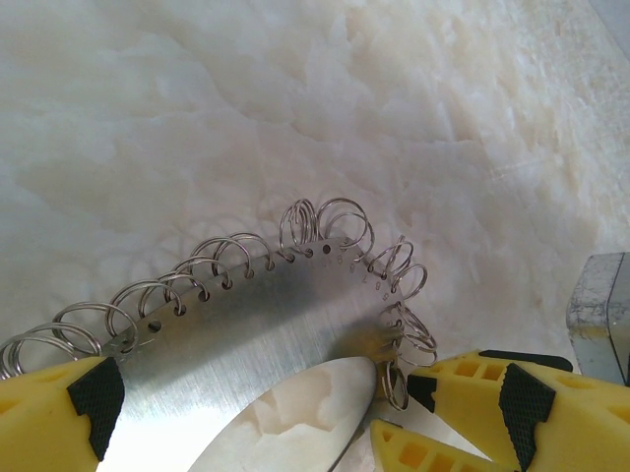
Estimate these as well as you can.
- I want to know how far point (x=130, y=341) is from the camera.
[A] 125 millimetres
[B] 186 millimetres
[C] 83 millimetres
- A
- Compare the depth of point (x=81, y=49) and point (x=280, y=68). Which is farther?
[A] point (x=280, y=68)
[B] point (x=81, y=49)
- A
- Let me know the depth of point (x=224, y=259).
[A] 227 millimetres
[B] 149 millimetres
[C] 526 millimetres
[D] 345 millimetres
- B
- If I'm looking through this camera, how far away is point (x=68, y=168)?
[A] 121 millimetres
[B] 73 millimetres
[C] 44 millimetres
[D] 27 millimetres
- A
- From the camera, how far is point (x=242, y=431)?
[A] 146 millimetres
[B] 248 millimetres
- A
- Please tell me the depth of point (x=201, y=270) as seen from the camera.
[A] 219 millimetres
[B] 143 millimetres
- B
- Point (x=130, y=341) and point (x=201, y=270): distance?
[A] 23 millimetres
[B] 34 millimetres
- B
